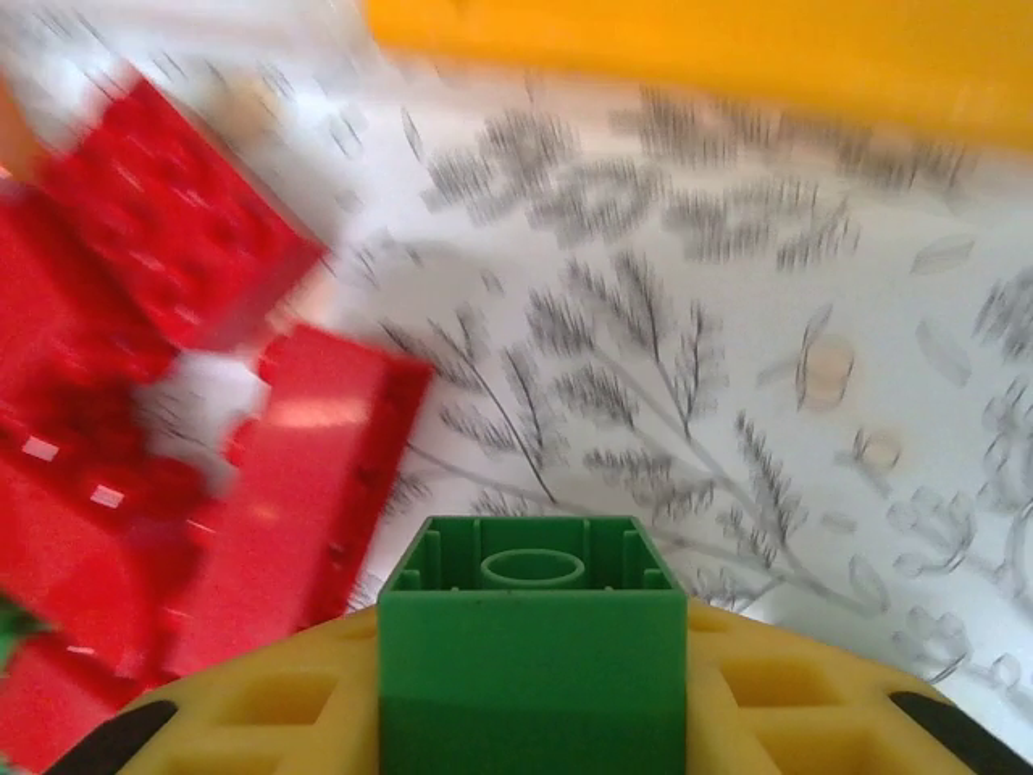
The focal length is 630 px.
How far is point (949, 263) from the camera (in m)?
0.122
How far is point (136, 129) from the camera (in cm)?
11.8
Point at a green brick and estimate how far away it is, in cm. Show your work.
Position in the image: (533, 633)
Opposite edges: (380, 645), (685, 645)
Size in pixels = 685 - 380 = 305 px
Actual size ≈ 3.1 cm
Distance = focal length · actual size / size in pixels = 630 · 3.1 / 305 = 6.4 cm
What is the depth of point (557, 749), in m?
0.062
